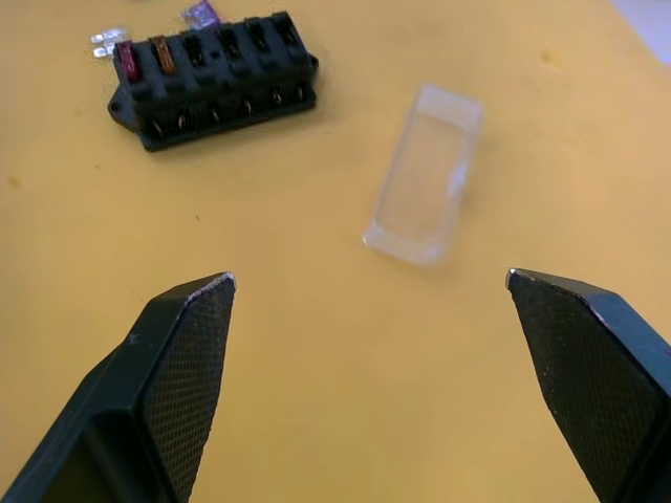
the red fuse @ <126, 61> camera range ... 19 cm
the brownish fuse @ <163, 55> camera range ... 19 cm
the point at <278, 20> camera range ... 21 cm
the point at <92, 395> camera range ... 6 cm
